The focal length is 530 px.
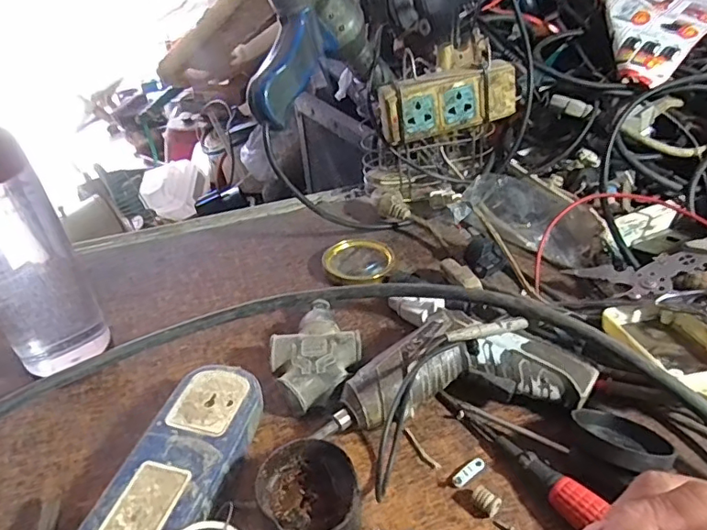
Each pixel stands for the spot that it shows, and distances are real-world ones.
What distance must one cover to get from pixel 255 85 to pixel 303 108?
2.123 feet

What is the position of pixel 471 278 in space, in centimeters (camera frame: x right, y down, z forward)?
(10.1, 1.1, 45.5)

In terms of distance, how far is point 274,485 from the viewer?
31.8 centimetres

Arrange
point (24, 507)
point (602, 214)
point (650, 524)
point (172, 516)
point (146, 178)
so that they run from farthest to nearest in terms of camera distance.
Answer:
point (146, 178) → point (602, 214) → point (24, 507) → point (172, 516) → point (650, 524)

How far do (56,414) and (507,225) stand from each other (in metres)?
0.432

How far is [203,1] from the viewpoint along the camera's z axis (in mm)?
2490

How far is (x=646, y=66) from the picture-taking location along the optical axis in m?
0.525

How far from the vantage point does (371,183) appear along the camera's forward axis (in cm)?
62.5

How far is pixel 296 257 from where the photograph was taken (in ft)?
1.760

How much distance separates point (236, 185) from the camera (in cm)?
192.0

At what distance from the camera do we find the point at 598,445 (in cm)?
31.6

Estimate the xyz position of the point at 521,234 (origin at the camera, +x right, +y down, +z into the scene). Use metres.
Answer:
(0.166, -0.030, 0.526)

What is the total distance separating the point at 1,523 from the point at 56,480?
3.6 centimetres

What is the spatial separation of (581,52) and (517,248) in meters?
0.276

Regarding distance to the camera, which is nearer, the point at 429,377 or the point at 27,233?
the point at 27,233

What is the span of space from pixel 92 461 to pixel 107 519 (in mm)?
79

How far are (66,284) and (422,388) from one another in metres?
0.259

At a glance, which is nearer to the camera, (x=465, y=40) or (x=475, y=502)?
(x=475, y=502)

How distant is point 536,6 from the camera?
677mm

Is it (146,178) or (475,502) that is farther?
(146,178)

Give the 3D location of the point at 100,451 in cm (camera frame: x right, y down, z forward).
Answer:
(-17.5, 12.9, 36.9)

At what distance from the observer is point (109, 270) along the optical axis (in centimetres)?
53.4

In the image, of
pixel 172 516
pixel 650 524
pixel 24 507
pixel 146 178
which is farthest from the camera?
pixel 146 178
